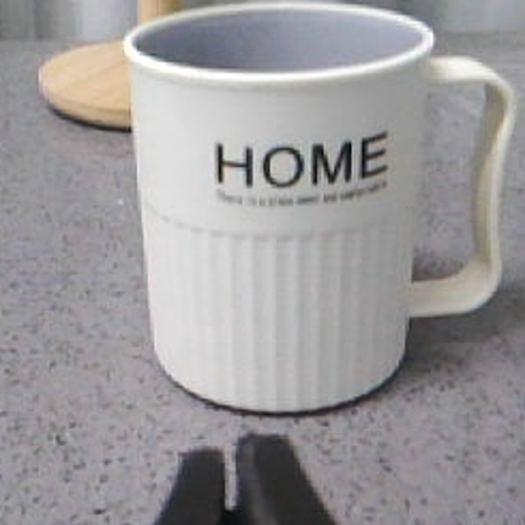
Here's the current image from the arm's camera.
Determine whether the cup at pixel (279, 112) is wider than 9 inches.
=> Nope
